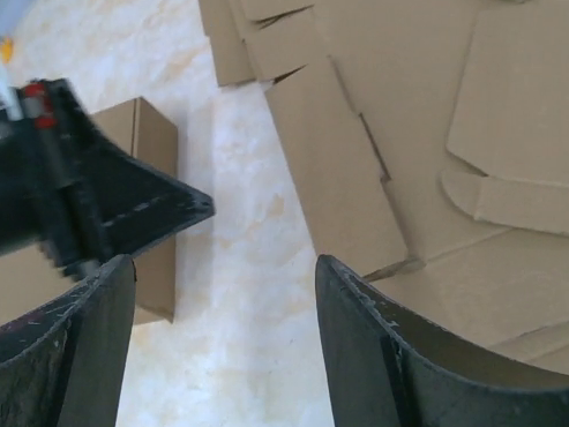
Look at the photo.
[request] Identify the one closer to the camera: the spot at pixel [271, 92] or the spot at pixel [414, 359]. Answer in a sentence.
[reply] The spot at pixel [414, 359] is closest.
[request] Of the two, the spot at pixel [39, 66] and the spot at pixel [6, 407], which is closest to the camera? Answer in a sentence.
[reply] Pretty sure it's the spot at pixel [6, 407].
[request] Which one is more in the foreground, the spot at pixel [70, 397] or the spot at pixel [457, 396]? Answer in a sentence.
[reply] It's the spot at pixel [457, 396].
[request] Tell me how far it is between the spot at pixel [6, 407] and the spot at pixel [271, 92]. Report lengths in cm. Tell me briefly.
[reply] Estimated: 36.6 cm.
